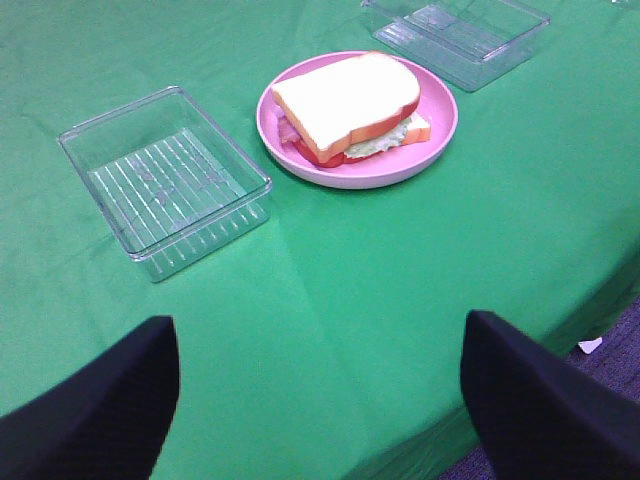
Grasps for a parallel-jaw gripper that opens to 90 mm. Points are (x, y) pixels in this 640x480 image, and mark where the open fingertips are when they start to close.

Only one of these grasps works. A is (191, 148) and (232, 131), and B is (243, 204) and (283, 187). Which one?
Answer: A

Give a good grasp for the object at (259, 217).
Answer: [[206, 162], [242, 145]]

